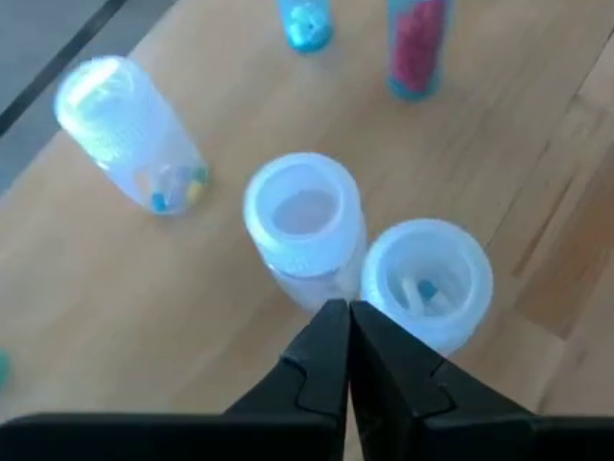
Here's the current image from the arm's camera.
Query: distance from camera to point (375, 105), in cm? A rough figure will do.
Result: ~20 cm
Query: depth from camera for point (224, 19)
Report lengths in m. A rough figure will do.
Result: ~0.23 m
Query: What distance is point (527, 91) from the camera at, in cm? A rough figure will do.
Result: ~19 cm
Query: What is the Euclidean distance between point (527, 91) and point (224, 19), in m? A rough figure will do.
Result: ~0.15 m
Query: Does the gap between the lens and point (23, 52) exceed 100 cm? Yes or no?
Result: Yes
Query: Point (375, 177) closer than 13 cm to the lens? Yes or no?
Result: No
